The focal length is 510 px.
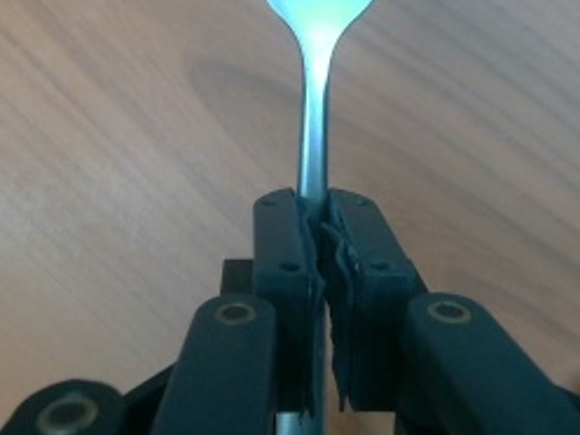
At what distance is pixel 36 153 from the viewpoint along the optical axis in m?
0.16

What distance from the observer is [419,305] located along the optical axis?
75 millimetres

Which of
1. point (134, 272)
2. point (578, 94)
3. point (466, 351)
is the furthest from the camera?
point (134, 272)

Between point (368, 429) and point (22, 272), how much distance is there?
0.12m

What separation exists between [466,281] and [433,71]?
0.199 ft

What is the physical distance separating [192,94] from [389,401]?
0.357ft

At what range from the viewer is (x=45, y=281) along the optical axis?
16.5 cm

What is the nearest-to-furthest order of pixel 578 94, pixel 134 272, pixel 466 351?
pixel 466 351, pixel 578 94, pixel 134 272

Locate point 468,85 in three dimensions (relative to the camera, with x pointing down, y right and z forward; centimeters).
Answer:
(-3.7, 5.0, 14.3)

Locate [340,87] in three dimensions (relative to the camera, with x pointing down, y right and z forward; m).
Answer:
(-0.038, 0.015, 0.148)

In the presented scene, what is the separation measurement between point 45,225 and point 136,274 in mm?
35

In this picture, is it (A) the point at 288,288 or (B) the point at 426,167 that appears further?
(B) the point at 426,167

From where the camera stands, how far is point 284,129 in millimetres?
151

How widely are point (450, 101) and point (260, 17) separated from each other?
60 mm

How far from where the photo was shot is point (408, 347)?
0.238ft

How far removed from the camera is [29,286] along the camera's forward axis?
166 millimetres

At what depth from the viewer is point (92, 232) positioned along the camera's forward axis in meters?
0.16

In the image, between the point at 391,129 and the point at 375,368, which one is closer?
the point at 375,368

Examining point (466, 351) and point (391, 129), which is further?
point (391, 129)

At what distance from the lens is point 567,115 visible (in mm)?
141

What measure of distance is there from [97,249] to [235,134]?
0.193 ft

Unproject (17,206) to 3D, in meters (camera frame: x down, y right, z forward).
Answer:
(-0.004, -0.091, 0.165)

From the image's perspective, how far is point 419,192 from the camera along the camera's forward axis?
0.485 ft
